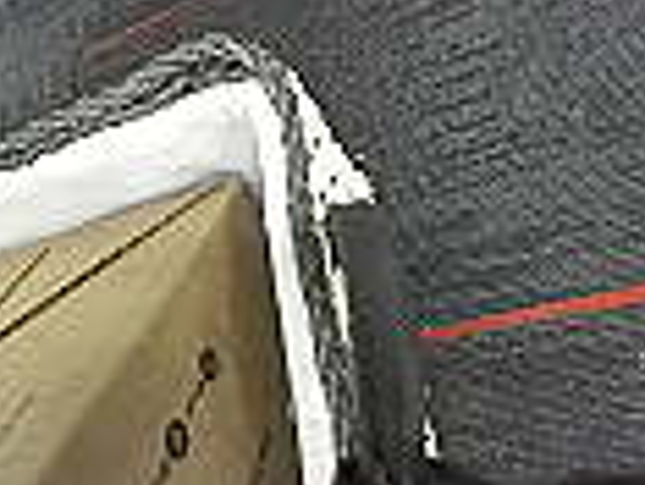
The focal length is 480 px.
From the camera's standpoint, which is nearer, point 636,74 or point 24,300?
point 24,300

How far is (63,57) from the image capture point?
0.48m

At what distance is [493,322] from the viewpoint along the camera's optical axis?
29.6 cm

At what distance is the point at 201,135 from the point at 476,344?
8.05 inches

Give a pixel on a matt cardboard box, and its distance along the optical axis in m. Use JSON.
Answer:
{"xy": [68, 372], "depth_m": 0.139}

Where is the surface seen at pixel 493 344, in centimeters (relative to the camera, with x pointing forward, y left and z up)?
(29.4, -10.4, -6.2)

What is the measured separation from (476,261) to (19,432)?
0.847ft

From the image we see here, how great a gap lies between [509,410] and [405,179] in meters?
0.16

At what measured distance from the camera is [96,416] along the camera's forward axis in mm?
121

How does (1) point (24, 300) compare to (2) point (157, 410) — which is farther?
(1) point (24, 300)

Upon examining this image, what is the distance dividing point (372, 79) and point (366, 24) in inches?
1.85

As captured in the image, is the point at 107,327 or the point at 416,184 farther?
the point at 416,184

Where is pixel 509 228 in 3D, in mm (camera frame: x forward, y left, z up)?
(304, -117, 9)

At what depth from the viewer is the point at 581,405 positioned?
272 mm

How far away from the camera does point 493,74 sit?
0.33m

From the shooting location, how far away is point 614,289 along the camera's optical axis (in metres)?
0.28

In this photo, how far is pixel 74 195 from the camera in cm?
23.1

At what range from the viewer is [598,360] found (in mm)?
274
